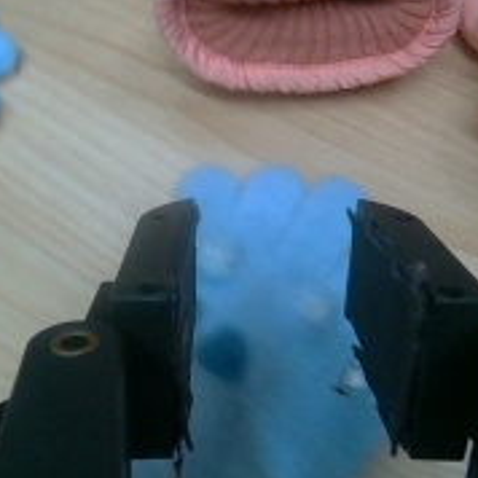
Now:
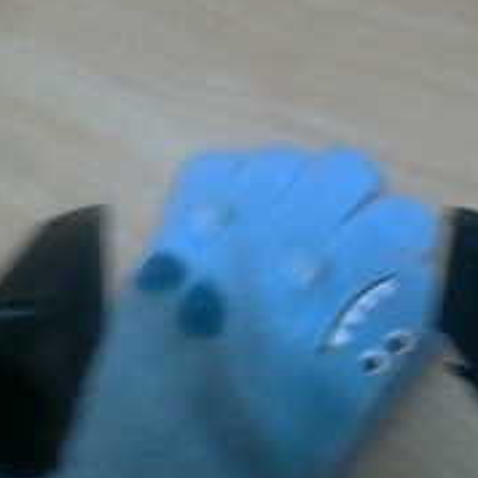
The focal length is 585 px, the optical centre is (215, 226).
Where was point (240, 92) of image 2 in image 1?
out of view
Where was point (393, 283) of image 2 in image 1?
moved
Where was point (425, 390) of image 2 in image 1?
out of view
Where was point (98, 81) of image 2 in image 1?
out of view
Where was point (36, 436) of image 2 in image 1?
on the gripper
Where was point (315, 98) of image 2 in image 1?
out of view
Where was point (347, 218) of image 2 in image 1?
out of view
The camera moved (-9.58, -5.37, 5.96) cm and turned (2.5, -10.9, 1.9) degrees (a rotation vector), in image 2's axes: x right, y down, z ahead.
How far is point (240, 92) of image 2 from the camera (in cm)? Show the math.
In image 1: out of view, so can't triangulate
Depth: about 21.6 cm
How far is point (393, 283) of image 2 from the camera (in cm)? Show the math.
In image 1: it moved, so can't triangulate
Depth: about 15.3 cm
